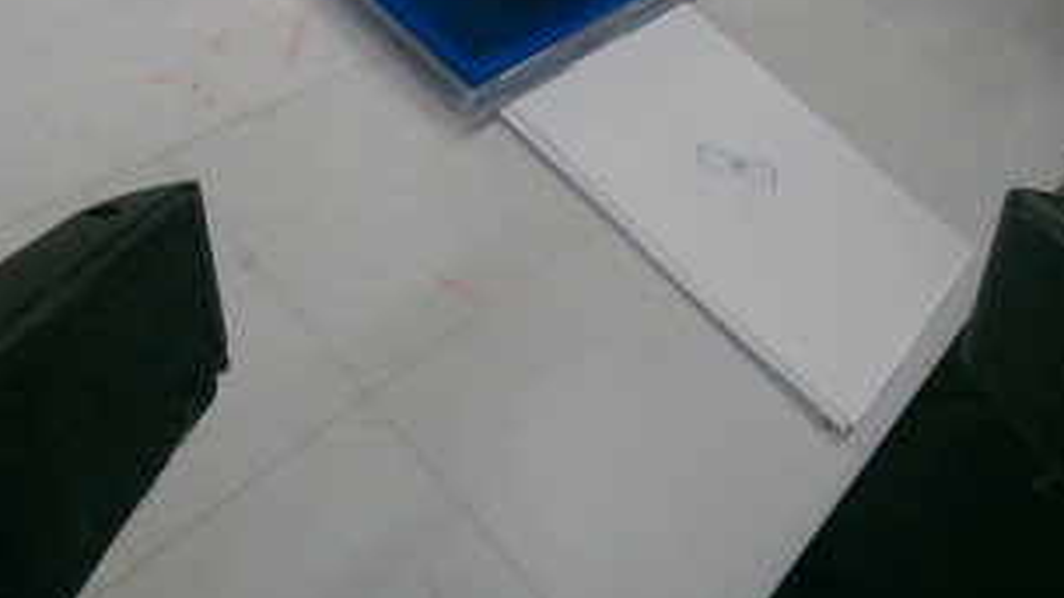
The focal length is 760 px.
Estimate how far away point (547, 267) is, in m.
0.227
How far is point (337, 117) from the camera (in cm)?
23.6
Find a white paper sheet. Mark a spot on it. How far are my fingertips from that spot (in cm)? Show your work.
Where the fingertips would meet: at (576, 247), depth ≈ 10.8 cm
White paper sheet: at (771, 218), depth ≈ 26.1 cm
Ahead = object depth - fingertip depth = 26.1 - 10.8 = 15.3 cm
Right of the fingertips ≈ 7.4 cm
Down from the fingertips ≈ -1.7 cm
Straight-line distance = sqrt(ahead^2 + right^2 + down^2) = sqrt(15.3^2 + 7.4^2 + (-1.7)^2) = 17.1 cm
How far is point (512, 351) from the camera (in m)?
0.210
